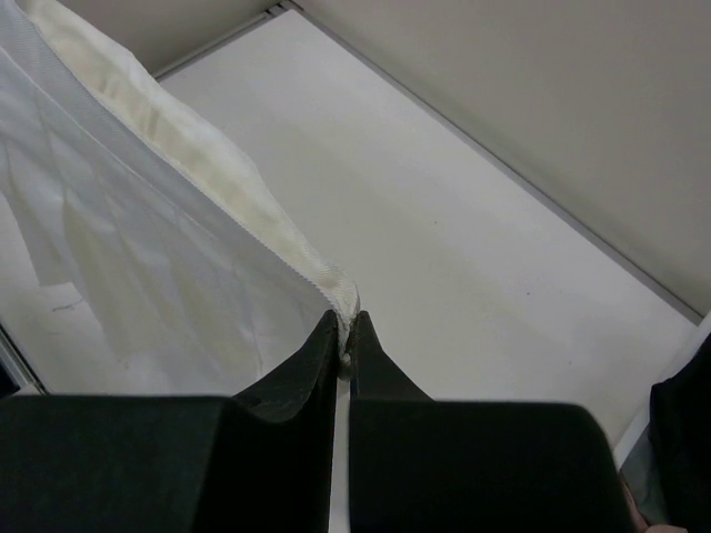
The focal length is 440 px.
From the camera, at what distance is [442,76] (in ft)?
2.373

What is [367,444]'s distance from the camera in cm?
3.2

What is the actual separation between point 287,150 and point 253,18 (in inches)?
14.04

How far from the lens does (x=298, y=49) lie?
0.818 meters

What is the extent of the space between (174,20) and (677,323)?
961 millimetres

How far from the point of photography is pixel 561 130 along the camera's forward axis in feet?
2.048

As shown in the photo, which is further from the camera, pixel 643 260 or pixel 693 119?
pixel 643 260

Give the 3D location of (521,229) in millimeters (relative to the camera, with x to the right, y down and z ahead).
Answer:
(245, -54, 684)

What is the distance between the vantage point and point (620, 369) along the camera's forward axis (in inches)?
23.62

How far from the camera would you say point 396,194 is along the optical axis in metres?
0.696

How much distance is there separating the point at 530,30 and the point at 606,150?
0.190 m

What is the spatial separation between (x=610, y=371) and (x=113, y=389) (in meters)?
0.661

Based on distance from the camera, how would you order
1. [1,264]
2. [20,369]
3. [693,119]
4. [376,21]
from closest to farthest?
[693,119]
[20,369]
[1,264]
[376,21]

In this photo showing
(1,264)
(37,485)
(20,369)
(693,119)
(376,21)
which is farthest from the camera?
(376,21)

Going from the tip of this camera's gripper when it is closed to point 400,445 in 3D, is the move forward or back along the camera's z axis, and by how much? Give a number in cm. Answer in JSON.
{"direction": "back", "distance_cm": 11.8}

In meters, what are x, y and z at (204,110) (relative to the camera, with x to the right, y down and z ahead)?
(-0.275, -0.262, 0.743)

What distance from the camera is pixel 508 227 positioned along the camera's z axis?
684 mm

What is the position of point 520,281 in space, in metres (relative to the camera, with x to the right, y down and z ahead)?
(0.230, 0.027, 0.647)

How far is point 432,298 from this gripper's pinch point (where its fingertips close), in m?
0.490

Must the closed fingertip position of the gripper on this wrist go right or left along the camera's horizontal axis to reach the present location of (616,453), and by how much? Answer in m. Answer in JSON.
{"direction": "right", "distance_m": 0.276}

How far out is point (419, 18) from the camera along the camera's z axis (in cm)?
67.5

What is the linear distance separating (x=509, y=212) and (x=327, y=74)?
0.411 meters

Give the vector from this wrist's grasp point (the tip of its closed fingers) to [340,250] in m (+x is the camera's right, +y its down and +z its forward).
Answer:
(-0.031, -0.038, 0.500)

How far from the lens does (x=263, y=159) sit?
708 mm

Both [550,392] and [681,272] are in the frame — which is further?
[681,272]

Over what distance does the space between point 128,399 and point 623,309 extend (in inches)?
28.62

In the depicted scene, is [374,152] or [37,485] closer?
[37,485]
